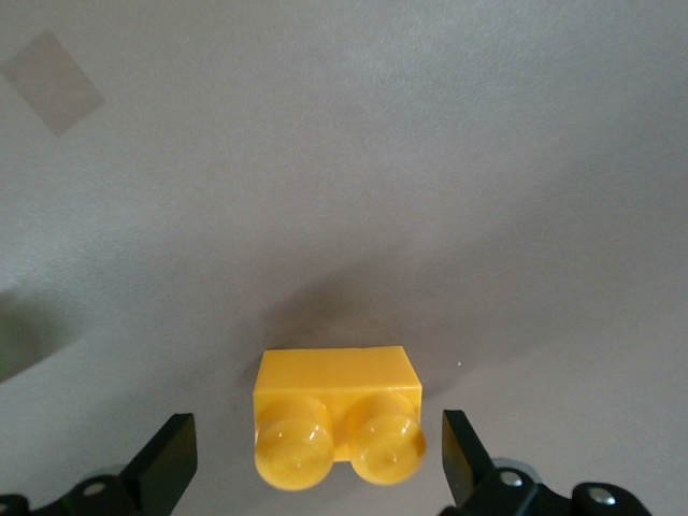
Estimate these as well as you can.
### Which lies at a shorter distance from the camera: the spot at (605, 331) or the spot at (8, 255)?
the spot at (8, 255)

### Which lies at a shorter distance from the camera: the spot at (446, 197) or the yellow block seen at (337, 414)?
the yellow block seen at (337, 414)

### Which lies at a shorter distance from the camera: the spot at (659, 242) or the spot at (415, 68)?
the spot at (415, 68)

### What is the direct line distance between the yellow block seen at (337, 414) and the spot at (8, 255) in cm?
roughly 14.3 centimetres

### Does the spot at (281, 311) sit beyond the 28 centimetres mark from the camera?
nope

